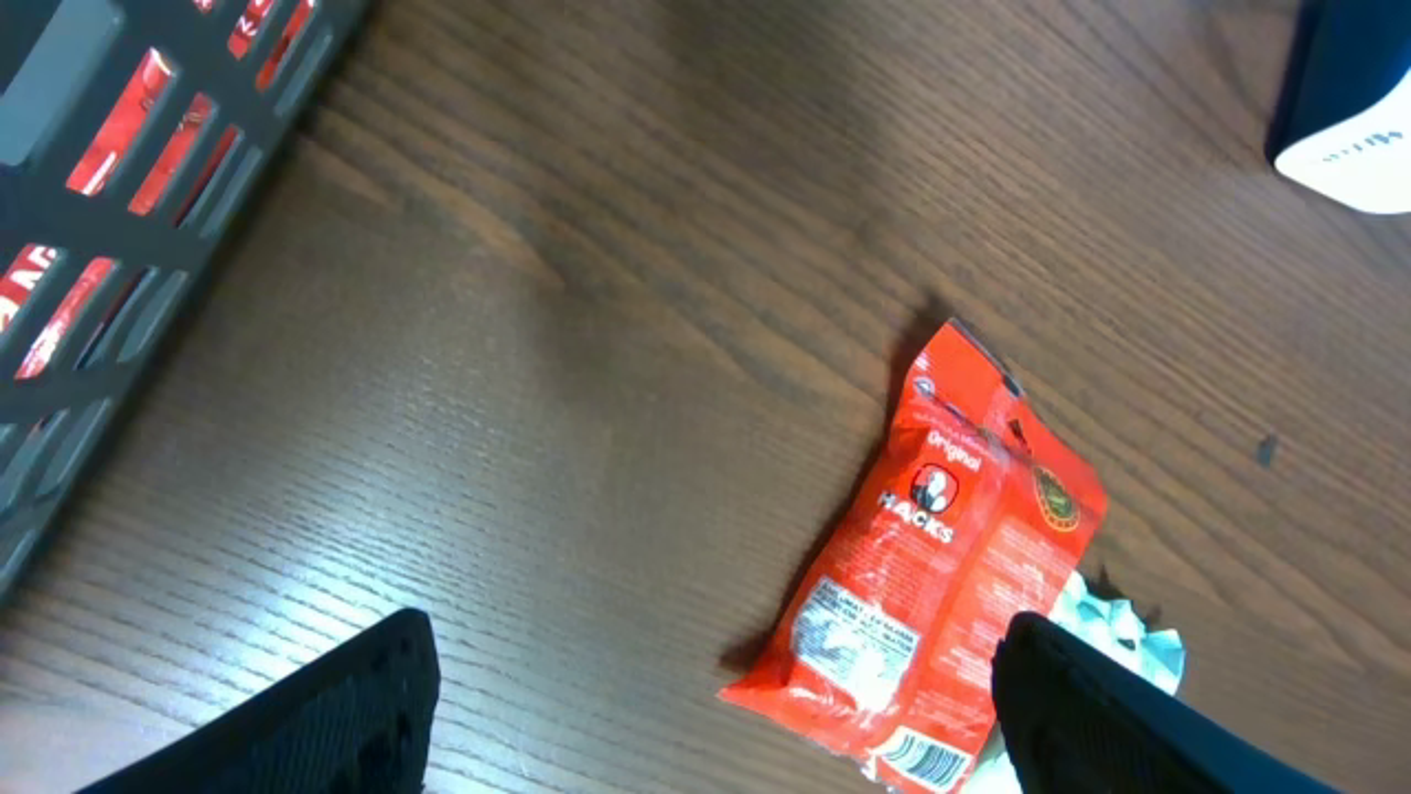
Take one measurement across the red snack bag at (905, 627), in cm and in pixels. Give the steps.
Physical size ≈ 15.6 cm
Opposite edges: (833, 752), (1032, 411)
Size in pixels = √((1032 - 833)² + (752 - 411)²) = 395 px
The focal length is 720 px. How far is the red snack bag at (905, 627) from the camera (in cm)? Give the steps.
Depth = focal length · physical size / size in pixels = 720 · 15.6 / 395 = 28.4 cm
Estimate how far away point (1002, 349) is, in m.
0.305
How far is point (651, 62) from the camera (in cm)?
26.0
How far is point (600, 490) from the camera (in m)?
0.261
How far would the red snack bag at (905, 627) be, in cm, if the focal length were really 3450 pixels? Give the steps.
Depth = focal length · physical size / size in pixels = 3450 · 15.6 / 395 = 136.3 cm
